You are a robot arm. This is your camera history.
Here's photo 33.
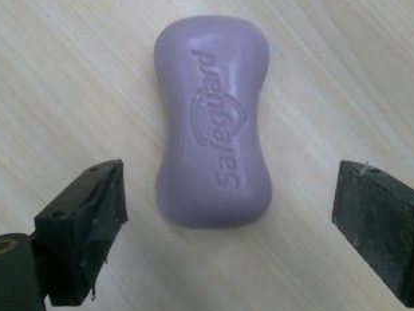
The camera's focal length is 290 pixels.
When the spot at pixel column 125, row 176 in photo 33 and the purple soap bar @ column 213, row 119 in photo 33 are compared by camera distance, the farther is the spot at pixel column 125, row 176 in photo 33.
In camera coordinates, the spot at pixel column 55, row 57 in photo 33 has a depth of 15 cm.
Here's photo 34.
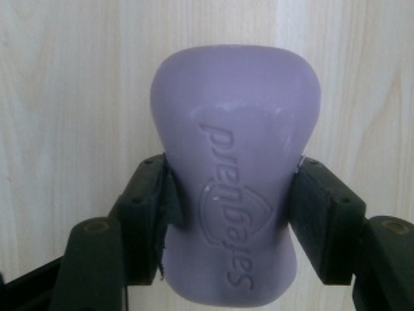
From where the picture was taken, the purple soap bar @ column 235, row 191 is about 8 cm away.
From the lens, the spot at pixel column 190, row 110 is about 7 cm away.
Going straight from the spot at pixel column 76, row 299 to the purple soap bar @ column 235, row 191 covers 5 cm.
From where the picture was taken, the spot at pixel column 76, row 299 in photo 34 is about 5 cm away.
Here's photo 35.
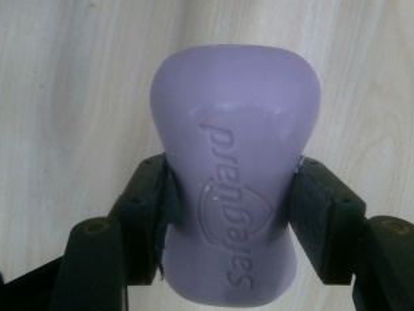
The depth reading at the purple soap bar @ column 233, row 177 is 8 cm.
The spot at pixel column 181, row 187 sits 8 cm from the camera.
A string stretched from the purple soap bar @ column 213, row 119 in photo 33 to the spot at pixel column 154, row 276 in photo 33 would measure 9 cm.
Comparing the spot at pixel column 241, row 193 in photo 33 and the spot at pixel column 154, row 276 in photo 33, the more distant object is the spot at pixel column 154, row 276 in photo 33.
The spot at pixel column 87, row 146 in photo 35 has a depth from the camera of 18 cm.
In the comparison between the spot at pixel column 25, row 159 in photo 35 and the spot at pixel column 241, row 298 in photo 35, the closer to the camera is the spot at pixel column 241, row 298 in photo 35.
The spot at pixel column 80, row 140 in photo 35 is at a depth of 18 cm.
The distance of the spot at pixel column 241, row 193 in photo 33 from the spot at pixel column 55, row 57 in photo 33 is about 12 cm.
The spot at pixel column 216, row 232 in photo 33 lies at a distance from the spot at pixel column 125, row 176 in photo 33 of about 6 cm.
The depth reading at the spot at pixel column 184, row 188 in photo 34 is 8 cm.
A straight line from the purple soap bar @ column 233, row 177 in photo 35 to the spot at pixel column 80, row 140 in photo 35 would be 13 cm long.
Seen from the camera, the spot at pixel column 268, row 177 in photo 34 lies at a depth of 8 cm.
